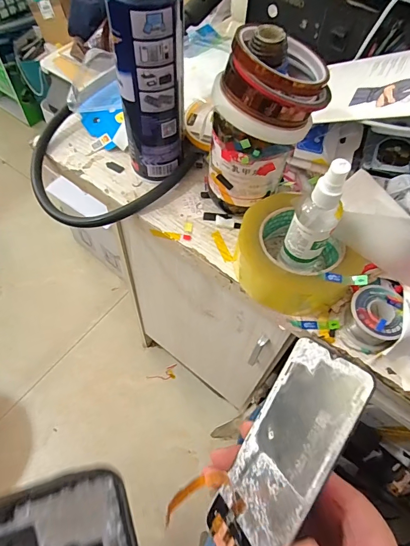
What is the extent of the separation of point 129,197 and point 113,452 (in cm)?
74.2

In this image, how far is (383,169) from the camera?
0.42 meters

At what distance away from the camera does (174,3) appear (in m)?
0.30

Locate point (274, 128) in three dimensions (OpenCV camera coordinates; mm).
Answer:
(61, -127, 326)

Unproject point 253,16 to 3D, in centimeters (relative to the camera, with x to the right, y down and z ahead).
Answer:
(6.7, -35.8, 51.8)

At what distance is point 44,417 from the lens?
0.99 m

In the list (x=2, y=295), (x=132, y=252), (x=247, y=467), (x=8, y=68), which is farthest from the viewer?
(x=8, y=68)

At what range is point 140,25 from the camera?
30.2cm

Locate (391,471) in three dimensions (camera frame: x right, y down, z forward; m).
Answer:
(0.381, 0.406, 0.756)

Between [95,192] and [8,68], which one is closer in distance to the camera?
[95,192]

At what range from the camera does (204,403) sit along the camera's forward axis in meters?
1.00

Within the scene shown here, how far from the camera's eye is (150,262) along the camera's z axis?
0.65 m

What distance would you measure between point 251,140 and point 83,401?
2.960 feet

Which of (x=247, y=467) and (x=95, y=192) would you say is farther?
(x=95, y=192)

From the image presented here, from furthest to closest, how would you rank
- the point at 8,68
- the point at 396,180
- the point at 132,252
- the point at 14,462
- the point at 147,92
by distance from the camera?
the point at 8,68, the point at 14,462, the point at 132,252, the point at 396,180, the point at 147,92

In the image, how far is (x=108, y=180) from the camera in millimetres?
450

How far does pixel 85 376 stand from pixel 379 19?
100.2 centimetres

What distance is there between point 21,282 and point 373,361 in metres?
1.14

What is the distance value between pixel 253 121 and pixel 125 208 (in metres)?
0.18

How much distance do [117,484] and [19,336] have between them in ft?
3.70

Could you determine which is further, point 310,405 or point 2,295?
point 2,295

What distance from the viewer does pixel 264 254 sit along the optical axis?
0.35 metres

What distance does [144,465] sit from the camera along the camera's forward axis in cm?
91.3
